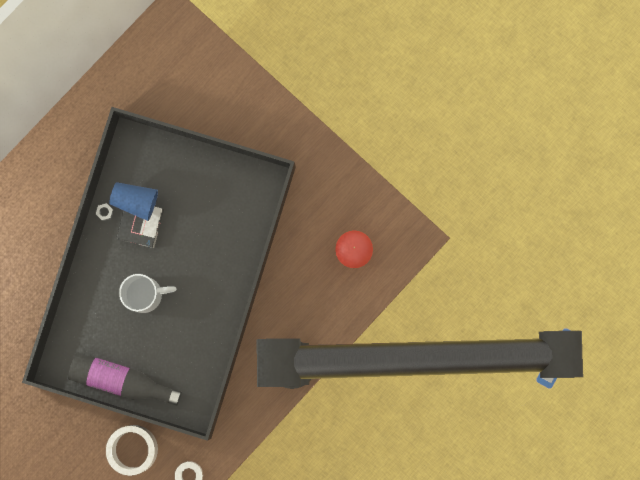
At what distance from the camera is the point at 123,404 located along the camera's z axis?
2.801m

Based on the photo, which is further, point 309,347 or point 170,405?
point 170,405

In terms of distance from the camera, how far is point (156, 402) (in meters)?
2.800

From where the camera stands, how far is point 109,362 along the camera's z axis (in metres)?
2.773

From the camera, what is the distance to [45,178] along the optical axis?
9.367ft

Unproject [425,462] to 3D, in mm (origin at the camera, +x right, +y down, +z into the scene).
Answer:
(277, 584, 3508)

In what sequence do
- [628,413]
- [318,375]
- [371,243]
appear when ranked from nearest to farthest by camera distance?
[318,375]
[371,243]
[628,413]

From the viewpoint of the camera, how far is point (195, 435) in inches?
107.10

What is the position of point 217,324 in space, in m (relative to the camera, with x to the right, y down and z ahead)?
(-0.216, 0.178, 2.814)

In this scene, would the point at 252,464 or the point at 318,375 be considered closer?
the point at 318,375

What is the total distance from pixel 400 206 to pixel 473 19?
0.980 m

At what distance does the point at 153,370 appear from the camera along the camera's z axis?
2.807 metres

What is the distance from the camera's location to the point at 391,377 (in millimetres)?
3531

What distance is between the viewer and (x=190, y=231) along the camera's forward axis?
2.835m

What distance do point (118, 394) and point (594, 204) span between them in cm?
146.2

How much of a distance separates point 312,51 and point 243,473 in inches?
45.05

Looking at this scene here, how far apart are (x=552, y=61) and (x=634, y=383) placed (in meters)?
0.887
